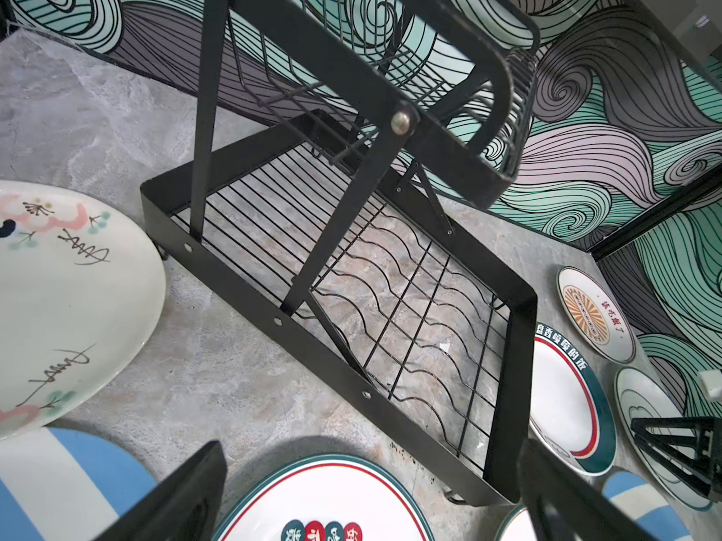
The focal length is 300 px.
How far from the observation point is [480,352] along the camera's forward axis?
1.332ft

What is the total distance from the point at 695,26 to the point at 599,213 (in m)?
0.396

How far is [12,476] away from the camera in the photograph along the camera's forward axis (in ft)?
0.629

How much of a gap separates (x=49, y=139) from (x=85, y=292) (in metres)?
0.181

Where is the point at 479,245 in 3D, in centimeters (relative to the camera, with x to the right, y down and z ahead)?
(17.3, -3.3, 43.7)

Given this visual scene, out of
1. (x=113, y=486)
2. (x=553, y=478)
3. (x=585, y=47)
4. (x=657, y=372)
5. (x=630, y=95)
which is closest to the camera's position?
(x=553, y=478)

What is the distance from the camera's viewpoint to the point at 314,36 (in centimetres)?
12.9

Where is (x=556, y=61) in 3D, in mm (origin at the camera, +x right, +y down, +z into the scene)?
(309, -309, 474)

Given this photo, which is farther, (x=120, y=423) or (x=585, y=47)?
(x=585, y=47)

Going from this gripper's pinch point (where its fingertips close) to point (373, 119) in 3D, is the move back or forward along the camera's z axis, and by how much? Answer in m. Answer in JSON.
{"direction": "forward", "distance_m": 0.043}

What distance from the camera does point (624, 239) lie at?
76.0cm

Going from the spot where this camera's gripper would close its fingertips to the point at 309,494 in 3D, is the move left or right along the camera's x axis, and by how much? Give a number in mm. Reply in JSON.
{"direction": "left", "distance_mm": 43}

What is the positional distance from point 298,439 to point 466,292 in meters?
0.300

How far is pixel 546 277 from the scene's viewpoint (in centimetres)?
61.2

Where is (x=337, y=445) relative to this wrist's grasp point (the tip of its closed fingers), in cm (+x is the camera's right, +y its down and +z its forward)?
(-2.4, 10.0, 18.8)

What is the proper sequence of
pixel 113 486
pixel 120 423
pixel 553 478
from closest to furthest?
1. pixel 553 478
2. pixel 113 486
3. pixel 120 423

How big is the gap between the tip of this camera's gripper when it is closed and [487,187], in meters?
0.108

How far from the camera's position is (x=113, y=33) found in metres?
0.425

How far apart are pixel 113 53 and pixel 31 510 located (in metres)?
0.509

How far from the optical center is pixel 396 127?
13.0 cm

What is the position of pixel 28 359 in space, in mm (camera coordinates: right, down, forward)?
(-235, 59, 222)

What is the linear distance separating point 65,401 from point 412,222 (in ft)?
1.337

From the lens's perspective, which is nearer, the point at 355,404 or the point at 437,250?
the point at 355,404

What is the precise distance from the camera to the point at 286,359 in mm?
304

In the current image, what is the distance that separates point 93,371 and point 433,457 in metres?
0.274

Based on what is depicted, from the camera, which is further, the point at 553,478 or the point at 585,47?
the point at 585,47

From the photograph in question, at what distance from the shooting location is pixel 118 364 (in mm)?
230
